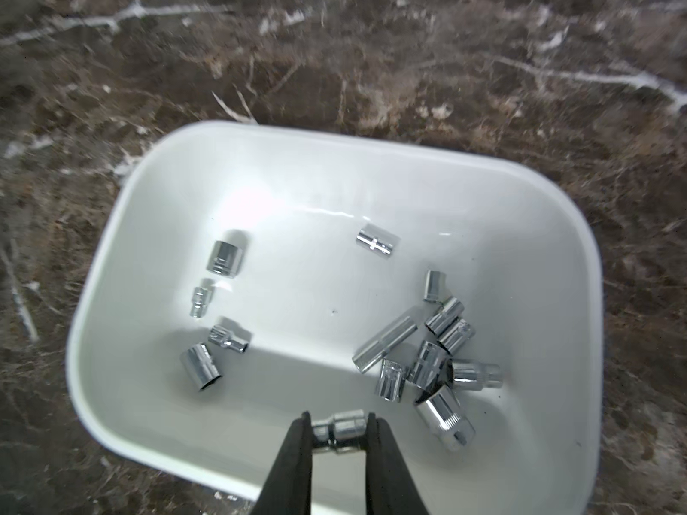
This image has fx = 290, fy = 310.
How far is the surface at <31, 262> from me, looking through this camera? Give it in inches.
9.3 in.

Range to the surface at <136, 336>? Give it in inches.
6.9 in.

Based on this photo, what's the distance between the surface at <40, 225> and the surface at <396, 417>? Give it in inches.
12.8 in.

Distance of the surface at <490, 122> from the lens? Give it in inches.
9.0 in.

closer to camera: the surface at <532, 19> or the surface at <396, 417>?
The surface at <396, 417>.

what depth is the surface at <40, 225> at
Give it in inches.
9.6 in.

